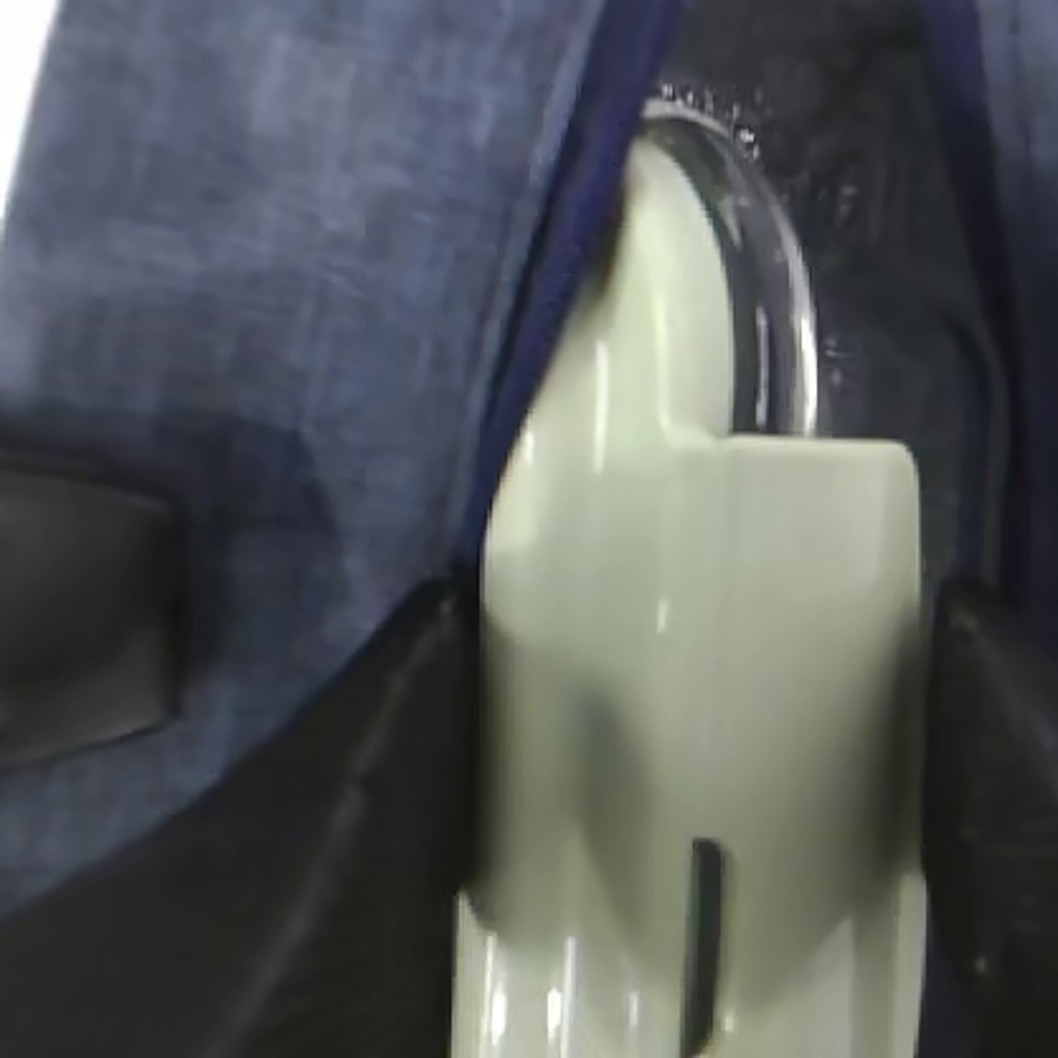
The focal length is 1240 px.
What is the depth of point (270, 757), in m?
0.086
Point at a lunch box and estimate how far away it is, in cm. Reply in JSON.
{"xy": [701, 678], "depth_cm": 9.8}
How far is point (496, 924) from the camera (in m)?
0.107
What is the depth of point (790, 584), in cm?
9.9
